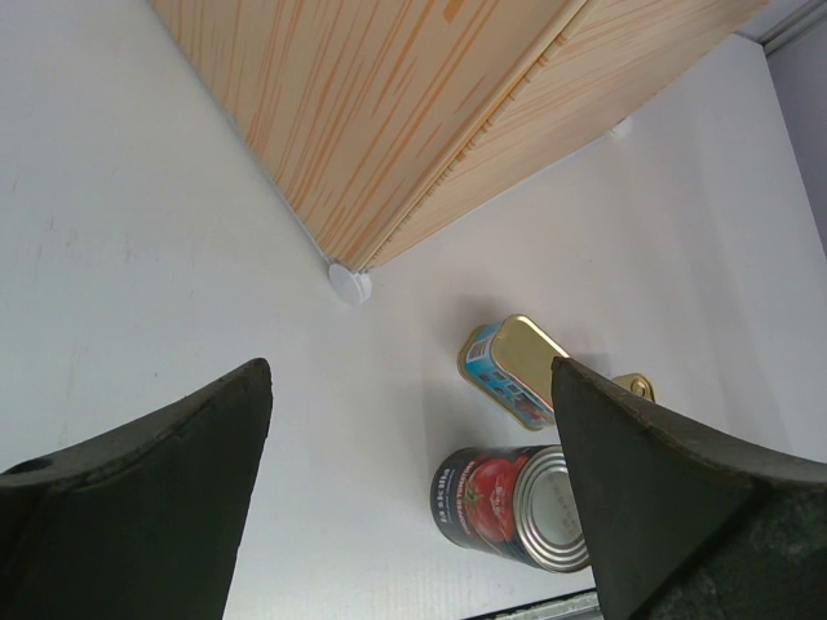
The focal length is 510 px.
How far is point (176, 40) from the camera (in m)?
0.381
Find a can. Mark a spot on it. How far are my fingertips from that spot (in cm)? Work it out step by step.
Where the fingertips would meet: at (409, 373), depth ≈ 14.9 cm
Can: at (500, 500), depth ≈ 29.6 cm
Ahead = object depth − fingertip depth = 29.6 − 14.9 = 14.7 cm
Right of the fingertips ≈ 5.1 cm
Down from the fingertips ≈ 9.3 cm
Total distance = √(ahead² + right² + down²) = √(14.7² + 5.1² + 9.3²) = 18.1 cm
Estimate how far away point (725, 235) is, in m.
0.618
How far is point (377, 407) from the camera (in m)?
0.377
